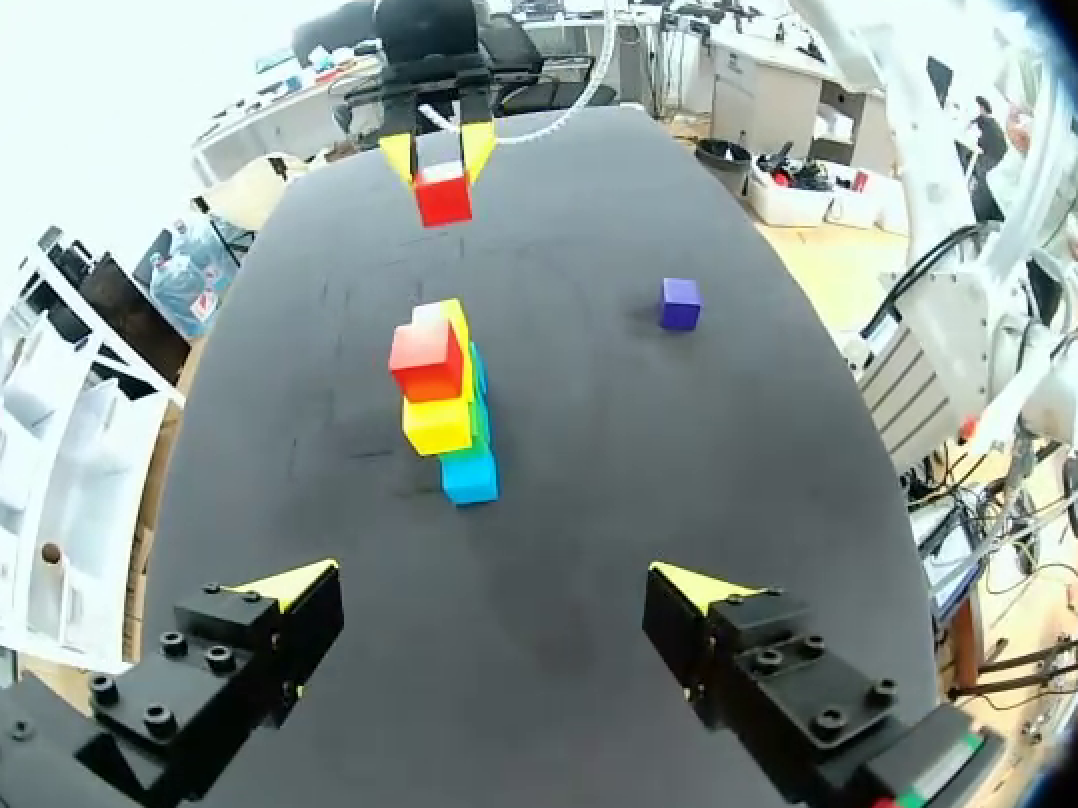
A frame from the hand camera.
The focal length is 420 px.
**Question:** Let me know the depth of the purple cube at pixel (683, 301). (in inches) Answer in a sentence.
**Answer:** The range from the camera to the purple cube at pixel (683, 301) is 12 inches.

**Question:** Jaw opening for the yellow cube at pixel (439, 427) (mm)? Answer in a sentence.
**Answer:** The yellow cube at pixel (439, 427) is approximately 37 millimetres in width.

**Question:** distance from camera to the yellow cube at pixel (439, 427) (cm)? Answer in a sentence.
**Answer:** The yellow cube at pixel (439, 427) appears at a camera distance of 21 centimetres.

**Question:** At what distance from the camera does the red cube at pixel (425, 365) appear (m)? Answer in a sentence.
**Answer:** The distance from the camera to the red cube at pixel (425, 365) is 0.20 metres.

